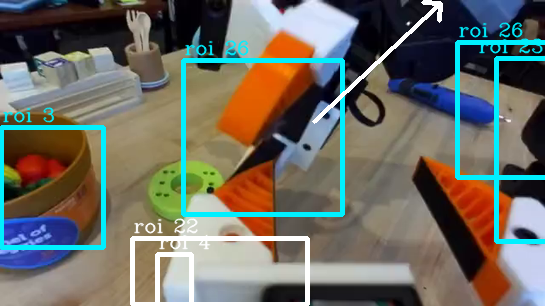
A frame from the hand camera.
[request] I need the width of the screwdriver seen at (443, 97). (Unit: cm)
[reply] 4.4 cm
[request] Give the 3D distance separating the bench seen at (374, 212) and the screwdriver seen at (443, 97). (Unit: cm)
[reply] 34.6 cm
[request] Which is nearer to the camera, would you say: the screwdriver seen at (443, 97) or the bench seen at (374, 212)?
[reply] the bench
